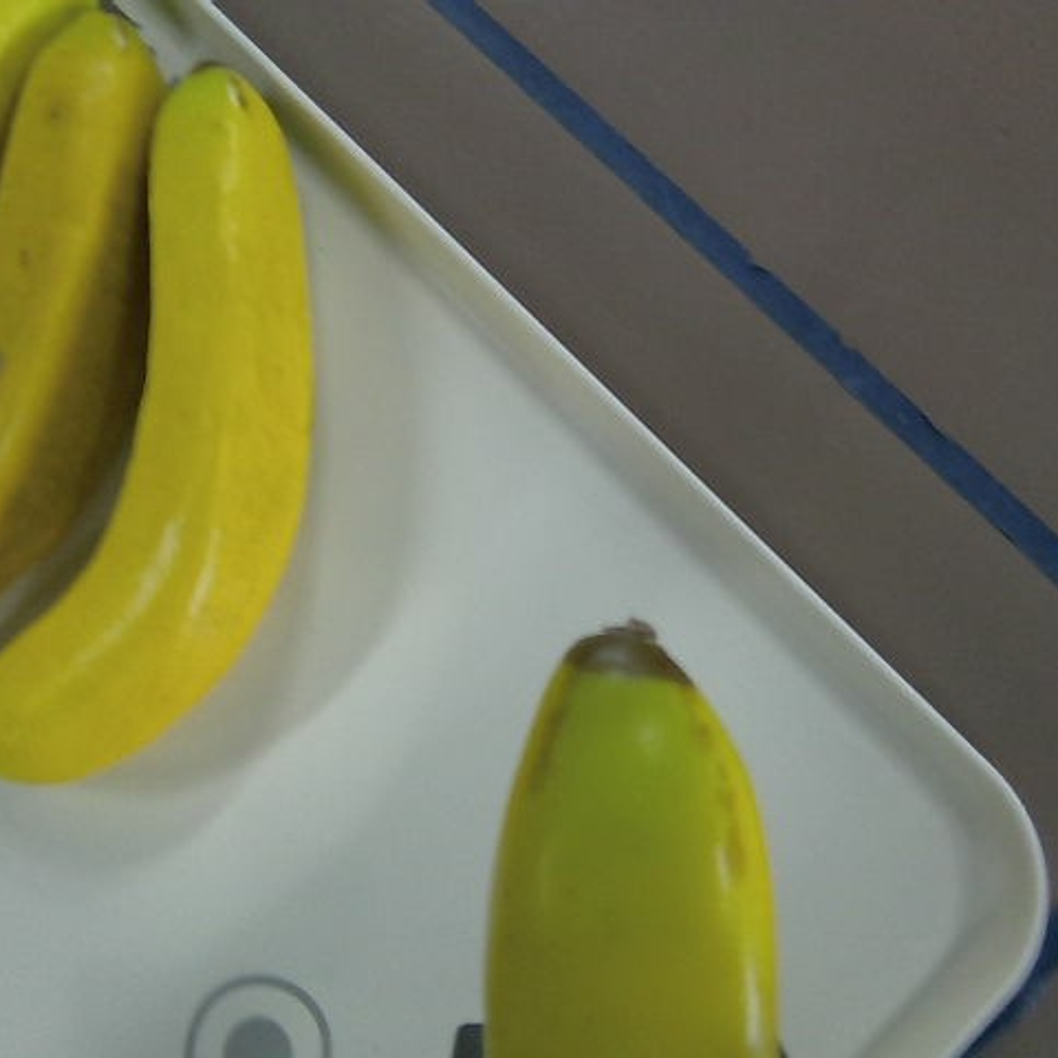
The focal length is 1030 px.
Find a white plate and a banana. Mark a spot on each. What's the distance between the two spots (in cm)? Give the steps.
White plate: at (303, 838), depth ≈ 25.4 cm
Banana: at (155, 618), depth ≈ 23.3 cm
Offset across the image ≈ 6.3 cm
Depth offset = 25.4 - 23.3 = 2.1 cm
Straight-line distance = sqrt(offset across the image^2 + depth offset^2) = sqrt(6.3^2 + 2.1^2) = 6.6 cm
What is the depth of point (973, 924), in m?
0.242
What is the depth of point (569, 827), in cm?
14.2
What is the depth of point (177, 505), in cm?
23.6
